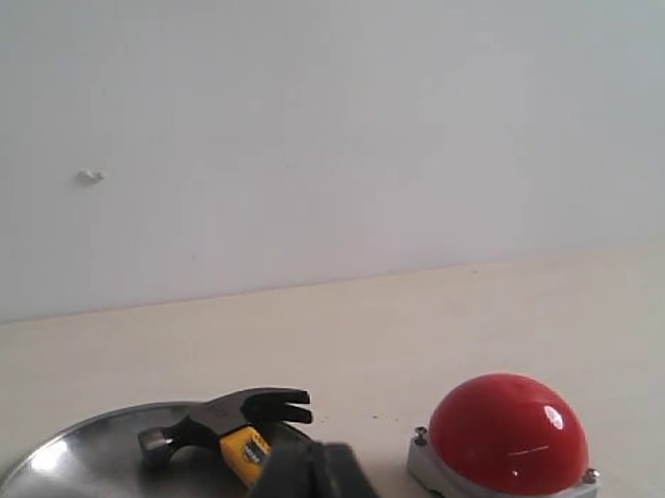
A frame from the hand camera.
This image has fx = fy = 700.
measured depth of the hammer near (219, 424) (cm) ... 44.1
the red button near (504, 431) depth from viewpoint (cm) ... 38.8
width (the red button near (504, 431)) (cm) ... 8.4
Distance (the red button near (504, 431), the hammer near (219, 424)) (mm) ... 172
